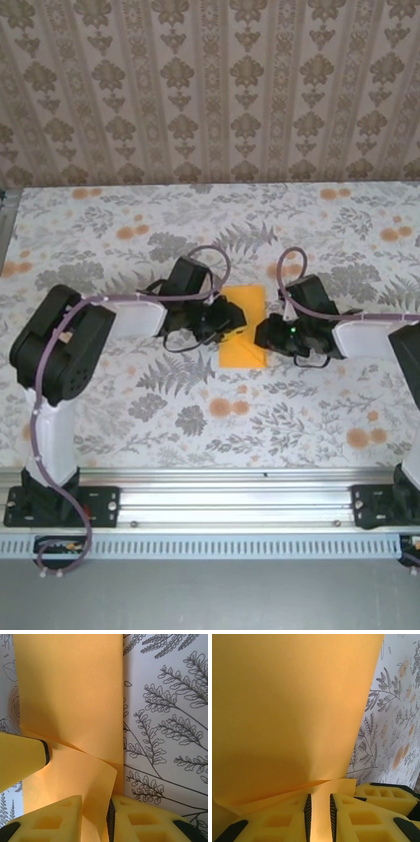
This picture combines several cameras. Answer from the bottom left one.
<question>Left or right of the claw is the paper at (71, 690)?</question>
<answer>left</answer>
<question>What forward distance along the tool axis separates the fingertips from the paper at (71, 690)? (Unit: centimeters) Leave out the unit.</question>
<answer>3.2</answer>
